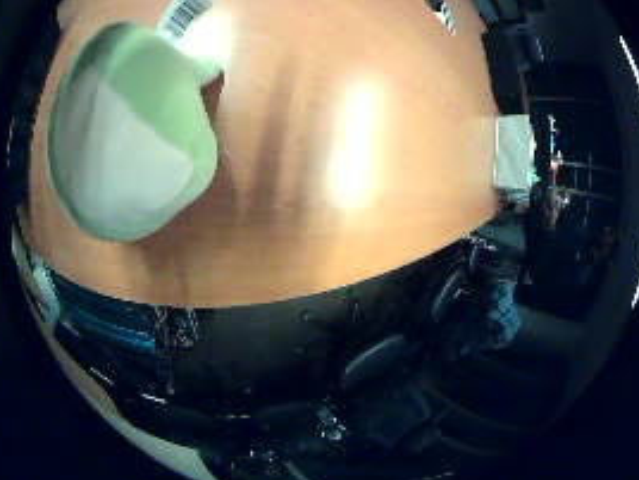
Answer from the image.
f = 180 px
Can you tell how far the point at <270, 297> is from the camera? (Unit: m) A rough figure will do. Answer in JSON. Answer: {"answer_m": 0.21}
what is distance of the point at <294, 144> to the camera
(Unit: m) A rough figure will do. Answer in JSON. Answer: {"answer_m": 0.16}
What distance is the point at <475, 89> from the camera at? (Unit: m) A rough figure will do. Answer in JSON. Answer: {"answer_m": 0.29}
